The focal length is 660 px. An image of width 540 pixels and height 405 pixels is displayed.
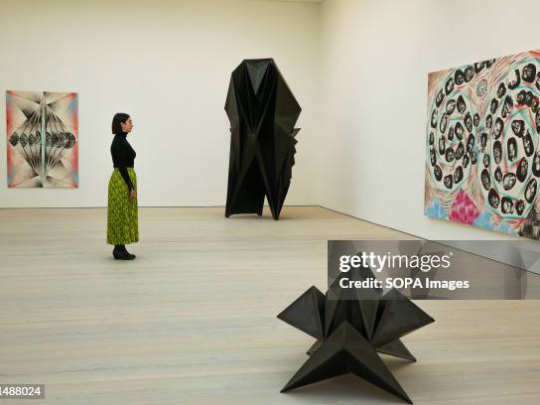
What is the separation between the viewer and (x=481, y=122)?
22.4 feet

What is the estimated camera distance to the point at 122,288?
5.30 m

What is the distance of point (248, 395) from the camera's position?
3047 millimetres

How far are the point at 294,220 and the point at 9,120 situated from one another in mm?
5320

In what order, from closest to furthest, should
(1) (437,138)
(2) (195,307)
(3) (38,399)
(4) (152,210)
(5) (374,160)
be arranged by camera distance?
(3) (38,399) → (2) (195,307) → (1) (437,138) → (5) (374,160) → (4) (152,210)

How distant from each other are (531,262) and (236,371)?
3.82 meters

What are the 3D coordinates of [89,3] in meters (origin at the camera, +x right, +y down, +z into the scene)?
(-3.16, -3.49, 11.67)

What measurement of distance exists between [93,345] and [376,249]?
402 centimetres

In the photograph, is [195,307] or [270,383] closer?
[270,383]

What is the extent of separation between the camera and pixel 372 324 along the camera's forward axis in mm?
3283

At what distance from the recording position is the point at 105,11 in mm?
11755

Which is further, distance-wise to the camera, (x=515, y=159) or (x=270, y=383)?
(x=515, y=159)

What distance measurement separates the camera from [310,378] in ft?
10.1

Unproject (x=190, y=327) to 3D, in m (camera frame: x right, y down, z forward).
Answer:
(-0.50, 0.79, 4.20)

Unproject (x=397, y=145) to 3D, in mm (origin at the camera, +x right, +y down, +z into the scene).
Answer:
(1714, -767, 8922)

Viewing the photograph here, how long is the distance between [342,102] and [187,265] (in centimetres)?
573

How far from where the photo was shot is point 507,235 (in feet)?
21.3

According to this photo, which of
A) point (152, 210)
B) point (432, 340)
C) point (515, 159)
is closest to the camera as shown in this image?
point (432, 340)

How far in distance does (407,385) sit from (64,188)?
380 inches

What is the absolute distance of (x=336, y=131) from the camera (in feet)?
37.8

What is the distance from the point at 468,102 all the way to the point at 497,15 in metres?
0.95

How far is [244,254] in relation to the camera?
7.02 metres

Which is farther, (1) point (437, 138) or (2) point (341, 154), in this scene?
(2) point (341, 154)
